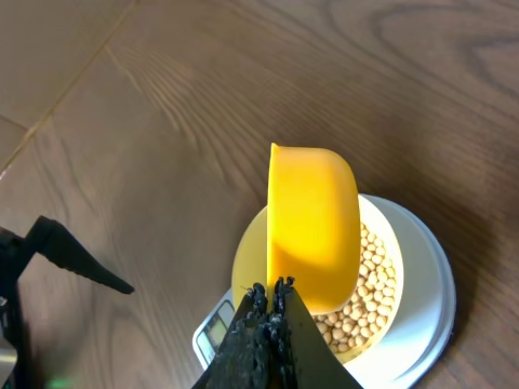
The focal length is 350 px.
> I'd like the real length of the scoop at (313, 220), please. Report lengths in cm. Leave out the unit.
5.8
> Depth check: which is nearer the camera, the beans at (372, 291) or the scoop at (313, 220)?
scoop
